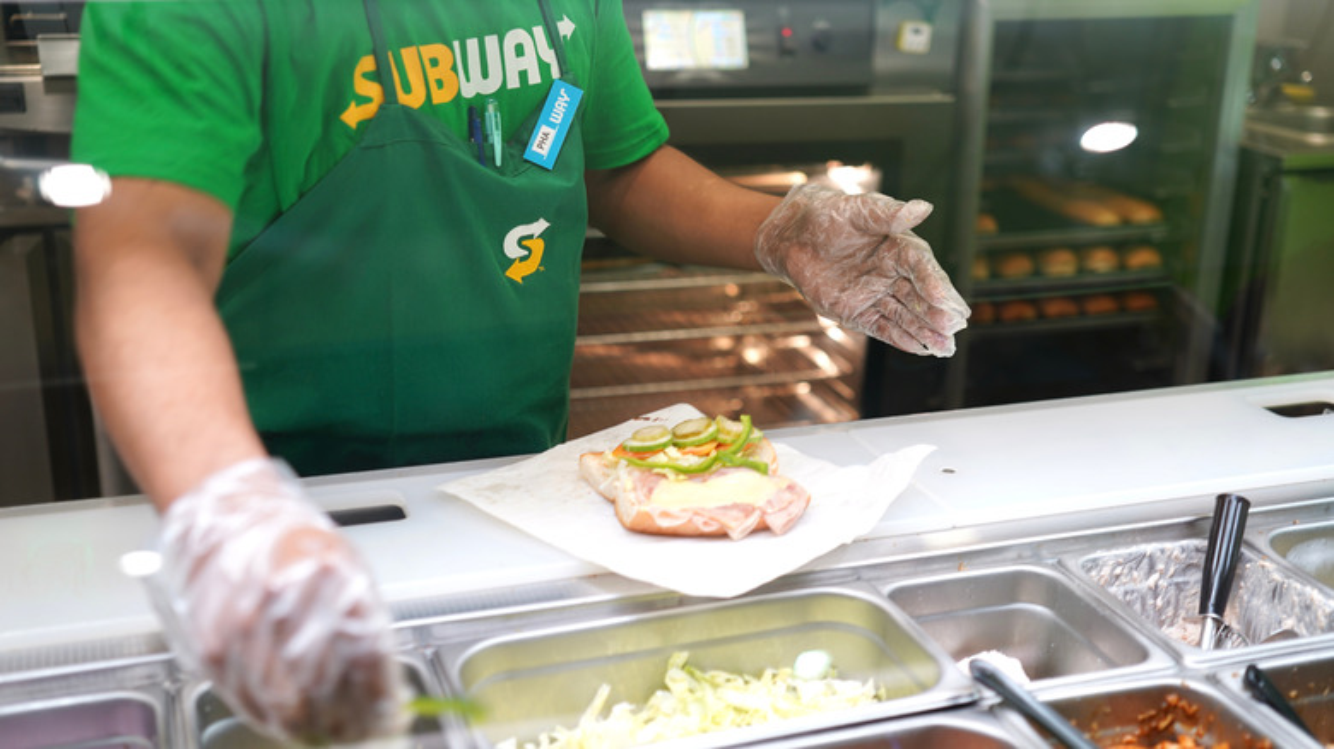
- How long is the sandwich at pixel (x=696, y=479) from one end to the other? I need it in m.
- around 0.17 meters
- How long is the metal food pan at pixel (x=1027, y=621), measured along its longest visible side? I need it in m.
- around 0.22 meters
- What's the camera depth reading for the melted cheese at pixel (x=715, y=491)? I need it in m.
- around 1.38 meters
